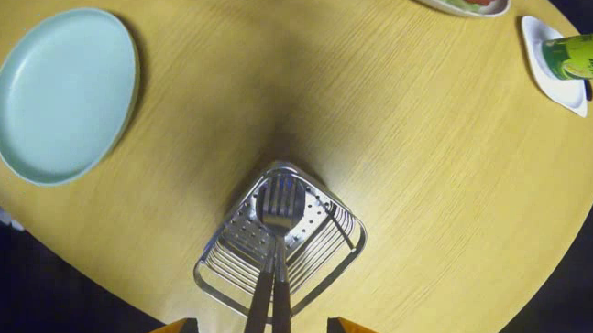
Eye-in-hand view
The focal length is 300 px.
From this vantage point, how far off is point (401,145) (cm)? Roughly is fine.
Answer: 26
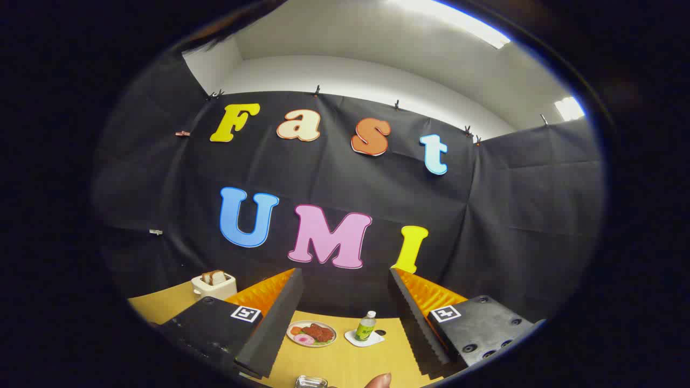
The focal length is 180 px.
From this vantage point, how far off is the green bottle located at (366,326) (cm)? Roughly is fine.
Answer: 46
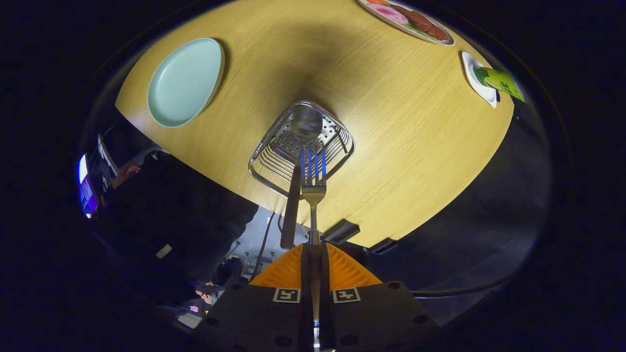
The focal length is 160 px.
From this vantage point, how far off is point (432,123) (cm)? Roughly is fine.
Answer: 20
